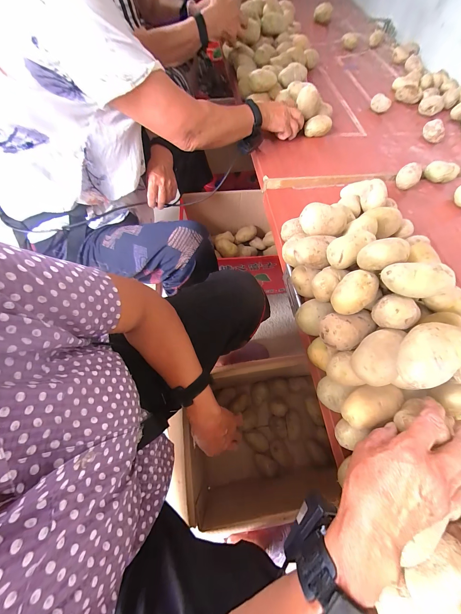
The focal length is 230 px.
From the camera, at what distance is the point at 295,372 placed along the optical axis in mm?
642

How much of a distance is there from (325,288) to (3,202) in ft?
2.105

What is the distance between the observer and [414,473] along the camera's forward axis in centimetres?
19.7

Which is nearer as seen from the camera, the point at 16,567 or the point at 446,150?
the point at 16,567

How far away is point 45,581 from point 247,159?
116.5cm

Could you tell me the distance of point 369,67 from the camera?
0.900 m

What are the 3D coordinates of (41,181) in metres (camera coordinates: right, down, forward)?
(-0.365, -0.241, 0.464)

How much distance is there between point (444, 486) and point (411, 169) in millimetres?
654

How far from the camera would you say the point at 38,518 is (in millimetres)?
158

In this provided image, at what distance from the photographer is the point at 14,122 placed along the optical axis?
402 mm

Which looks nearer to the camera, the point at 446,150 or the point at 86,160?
the point at 86,160

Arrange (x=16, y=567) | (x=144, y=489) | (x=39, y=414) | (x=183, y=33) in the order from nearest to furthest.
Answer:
(x=16, y=567)
(x=39, y=414)
(x=144, y=489)
(x=183, y=33)

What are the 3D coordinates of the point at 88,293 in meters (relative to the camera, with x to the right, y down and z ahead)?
(-0.153, -0.013, 0.253)

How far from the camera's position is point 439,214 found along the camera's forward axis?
55.3cm

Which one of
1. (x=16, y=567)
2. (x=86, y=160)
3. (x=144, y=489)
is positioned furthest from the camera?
(x=86, y=160)

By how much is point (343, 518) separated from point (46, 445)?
0.266 m

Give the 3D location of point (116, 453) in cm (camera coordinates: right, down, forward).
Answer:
(-11.8, 15.4, 23.7)

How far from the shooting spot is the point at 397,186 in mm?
576

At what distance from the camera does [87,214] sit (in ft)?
1.732

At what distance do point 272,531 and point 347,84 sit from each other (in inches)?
58.81

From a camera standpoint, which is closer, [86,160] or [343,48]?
[86,160]

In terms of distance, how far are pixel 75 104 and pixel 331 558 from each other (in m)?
0.710

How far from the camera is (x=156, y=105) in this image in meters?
0.416
